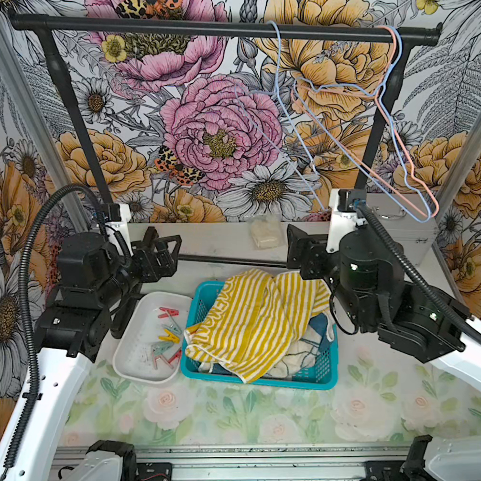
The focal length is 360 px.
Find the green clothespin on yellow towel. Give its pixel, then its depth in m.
(157, 348), 0.927 m
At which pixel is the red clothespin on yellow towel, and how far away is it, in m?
(174, 359), 0.919 m
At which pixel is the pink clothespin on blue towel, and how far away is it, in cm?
(161, 356), 92.1 cm
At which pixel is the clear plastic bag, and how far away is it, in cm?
(266, 229), 123.0 cm
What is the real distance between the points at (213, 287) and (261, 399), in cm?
30.2
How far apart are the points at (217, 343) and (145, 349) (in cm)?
23.4
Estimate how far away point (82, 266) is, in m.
0.481
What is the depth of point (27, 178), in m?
0.956
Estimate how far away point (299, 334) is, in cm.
83.9
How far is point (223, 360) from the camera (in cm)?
77.9
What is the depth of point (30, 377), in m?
0.445
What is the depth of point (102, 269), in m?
0.521
